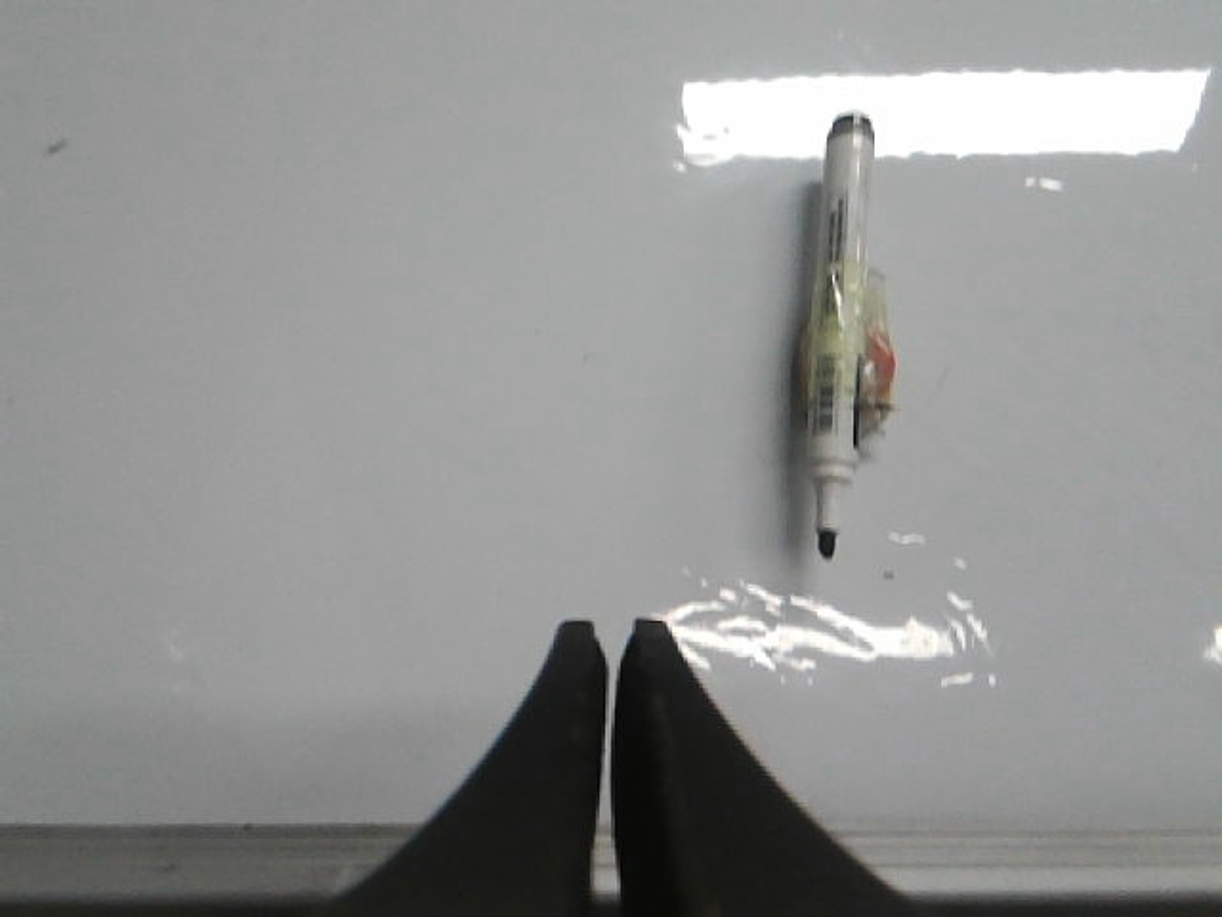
how wide the marker at (837, 304) is?
Answer:
about 0.016 meters
What would a ruler say the marker at (837, 304) is, lengthwise?
Answer:
about 0.138 meters
